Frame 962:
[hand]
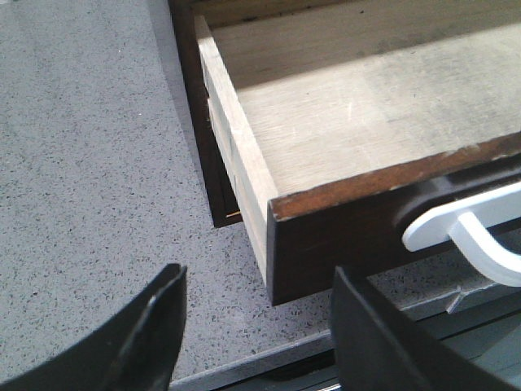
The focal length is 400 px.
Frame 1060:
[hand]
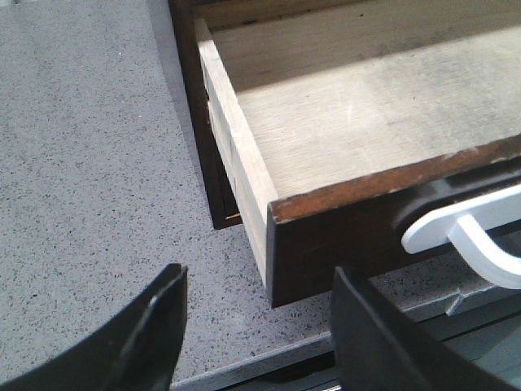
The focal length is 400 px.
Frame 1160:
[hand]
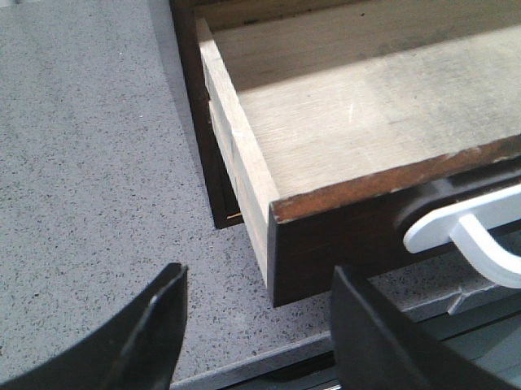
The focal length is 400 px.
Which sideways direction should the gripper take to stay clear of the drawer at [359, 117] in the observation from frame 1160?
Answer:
left
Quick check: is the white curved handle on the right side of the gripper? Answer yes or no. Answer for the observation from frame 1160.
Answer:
yes
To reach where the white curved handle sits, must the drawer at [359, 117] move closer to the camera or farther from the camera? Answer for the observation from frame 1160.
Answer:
closer
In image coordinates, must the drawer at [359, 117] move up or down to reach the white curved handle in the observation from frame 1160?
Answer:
down
